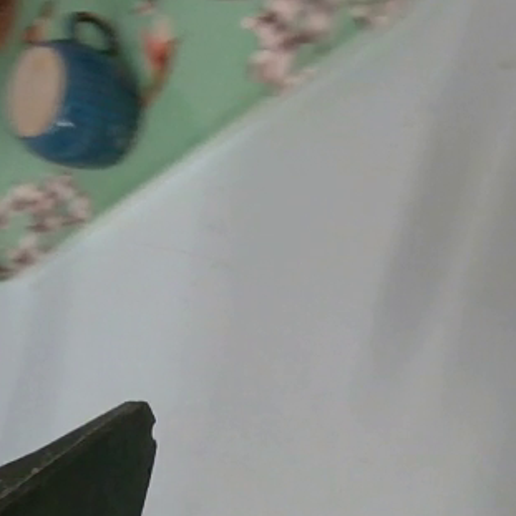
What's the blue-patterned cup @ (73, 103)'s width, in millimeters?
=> A grasp on the blue-patterned cup @ (73, 103) requires a jaw opening of about 87 mm.
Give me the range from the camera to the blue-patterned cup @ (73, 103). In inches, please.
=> The blue-patterned cup @ (73, 103) sits 17 in from the camera.
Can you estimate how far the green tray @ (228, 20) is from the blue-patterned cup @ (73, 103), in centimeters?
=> The Euclidean distance from the blue-patterned cup @ (73, 103) to the green tray @ (228, 20) measures 11 cm.
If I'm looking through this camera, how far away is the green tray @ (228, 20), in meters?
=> The camera is separated from the green tray @ (228, 20) by 0.42 m.
